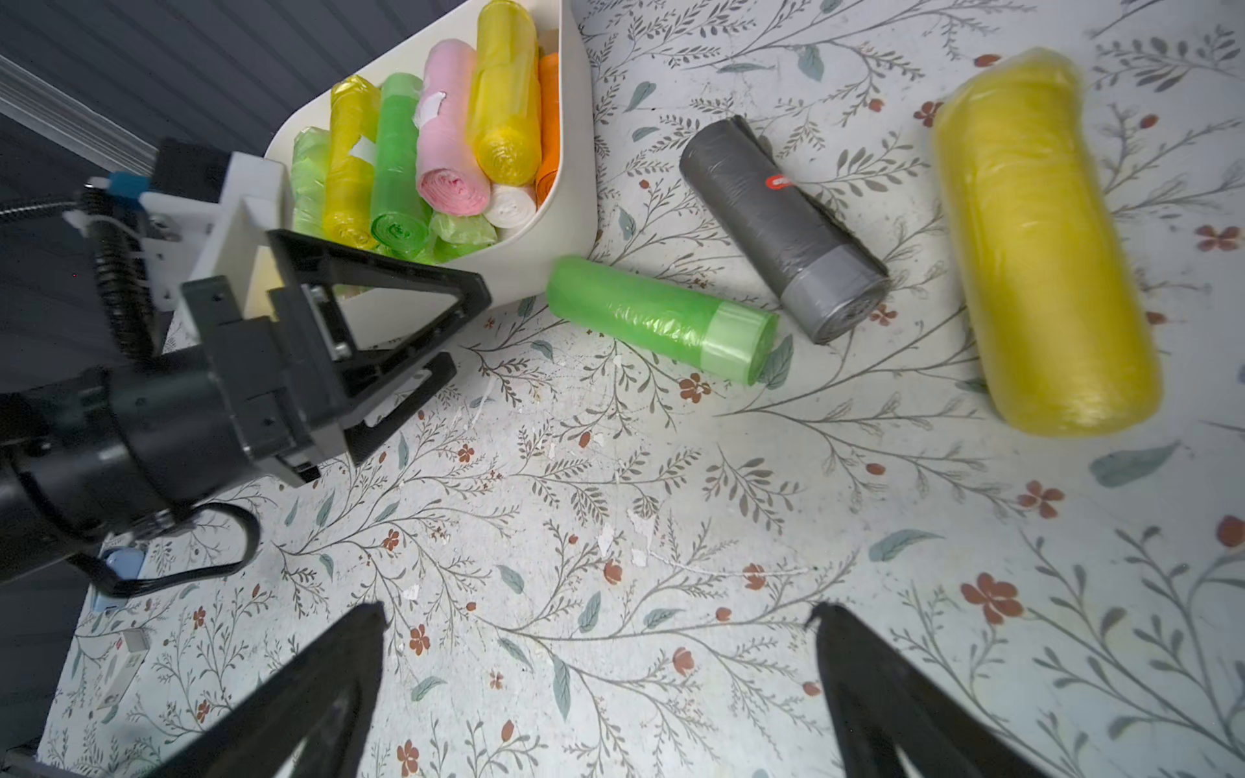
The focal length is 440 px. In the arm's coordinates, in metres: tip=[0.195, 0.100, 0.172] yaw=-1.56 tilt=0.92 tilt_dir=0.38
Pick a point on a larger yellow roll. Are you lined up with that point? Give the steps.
Larger yellow roll: at (1070, 360)
Where the gripper would land if it went straight down: (733, 593)
Offset right in the image ≈ 0.145 m
Offset up in the image ≈ 0.085 m
Image right, in the arm's axes = (cos(yaw), sin(yaw)) = (cos(-1.56), sin(-1.56)) = (0.011, -1.000)
Image up, in the arm's axes = (-sin(yaw), cos(yaw)) = (1.000, 0.011)
Move = offset right × image right + offset up × image up = 0.145 × (0.011, -1.000) + 0.085 × (1.000, 0.011) = (0.087, -0.144) m
Goal = tip + move = (0.195, 0.100) + (0.087, -0.144) = (0.282, -0.044) m
Distance to move = √(0.087² + (-0.144)²) = 0.168 m
Lined up (within 0.02 m)? 0.168 ≥ 0.02, so no
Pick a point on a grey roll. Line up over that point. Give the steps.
Grey roll: at (823, 273)
Where the gripper would land if it went straight down: (733, 593)
Offset right in the image ≈ 0.066 m
Offset up in the image ≈ 0.145 m
Image right, in the arm's axes = (cos(yaw), sin(yaw)) = (cos(-1.56), sin(-1.56)) = (0.011, -1.000)
Image up, in the arm's axes = (-sin(yaw), cos(yaw)) = (1.000, 0.011)
Move = offset right × image right + offset up × image up = 0.066 × (0.011, -1.000) + 0.145 × (1.000, 0.011) = (0.146, -0.064) m
Goal = tip + move = (0.195, 0.100) + (0.146, -0.064) = (0.341, 0.036) m
Distance to move = √(0.146² + (-0.064)²) = 0.159 m
Lined up to begin with (within 0.02 m)? 0.159 ≥ 0.02, so no
